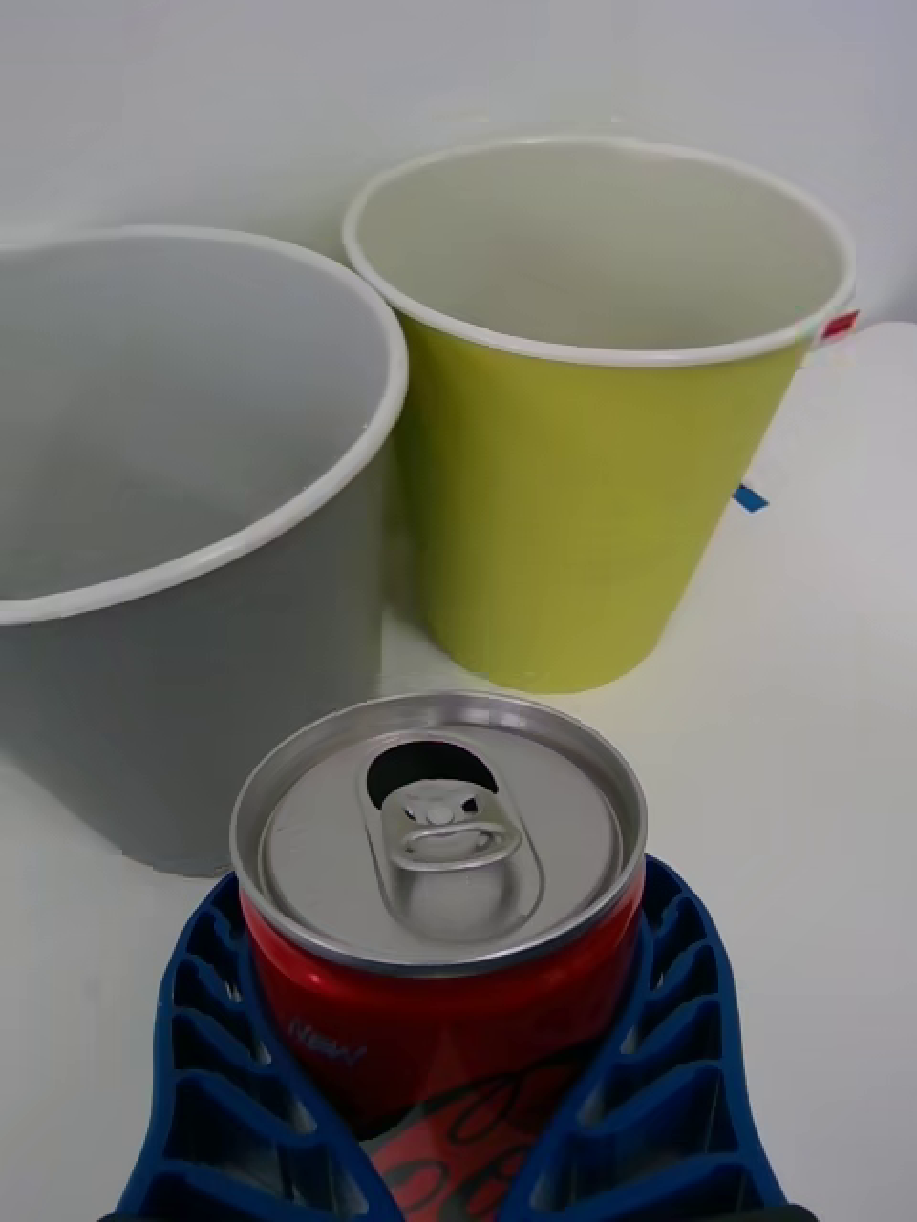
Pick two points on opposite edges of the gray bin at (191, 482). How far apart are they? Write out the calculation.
True size: about 27.8 cm
Opposite edges: (203, 231), (203, 871)
Size in pixels = 871 - 231 = 640 px
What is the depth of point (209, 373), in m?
0.335
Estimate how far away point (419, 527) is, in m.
0.381
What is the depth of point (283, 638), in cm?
23.4
